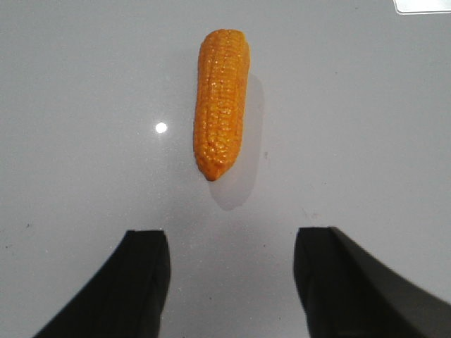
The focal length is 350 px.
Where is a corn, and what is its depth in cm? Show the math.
Location: (224, 54)
Endpoints: (196, 103), (244, 106)
Span in the image = √((244 − 196)² + (106 − 103)²) = 48 px
Real span ≈ 3.8 cm
Distance = focal length × real span ÷ span in the image = 350 × 3.8 ÷ 48 = 27.7 cm
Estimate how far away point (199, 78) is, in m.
0.285
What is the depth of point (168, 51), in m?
0.350
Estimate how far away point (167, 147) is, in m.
0.303
